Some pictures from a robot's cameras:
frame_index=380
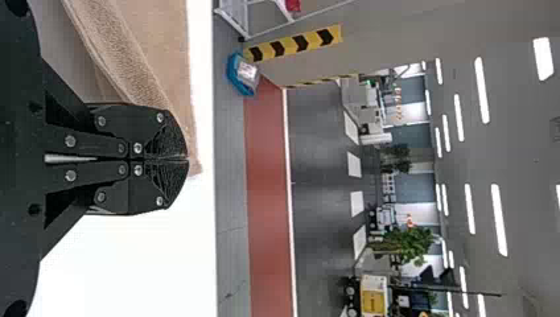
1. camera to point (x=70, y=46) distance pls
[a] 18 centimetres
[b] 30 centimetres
b
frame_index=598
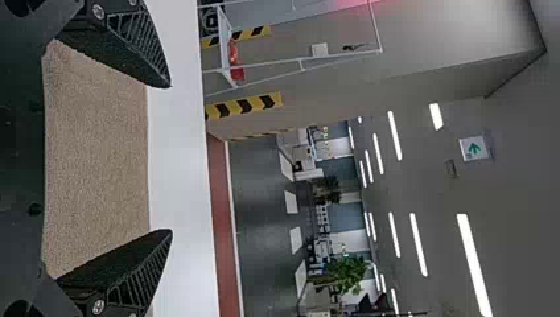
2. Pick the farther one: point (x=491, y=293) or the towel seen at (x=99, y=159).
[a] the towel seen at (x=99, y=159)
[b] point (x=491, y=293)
b
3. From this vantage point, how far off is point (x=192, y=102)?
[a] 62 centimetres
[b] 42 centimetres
a
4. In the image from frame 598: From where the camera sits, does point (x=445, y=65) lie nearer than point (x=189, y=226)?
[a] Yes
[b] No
b
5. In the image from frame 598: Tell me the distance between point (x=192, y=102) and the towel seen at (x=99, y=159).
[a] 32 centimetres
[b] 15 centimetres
a
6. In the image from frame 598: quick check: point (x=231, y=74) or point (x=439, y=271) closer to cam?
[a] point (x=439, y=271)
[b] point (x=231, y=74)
b
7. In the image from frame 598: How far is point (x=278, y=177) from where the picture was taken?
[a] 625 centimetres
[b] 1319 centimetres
a
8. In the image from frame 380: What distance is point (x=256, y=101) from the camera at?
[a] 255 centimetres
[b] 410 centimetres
a
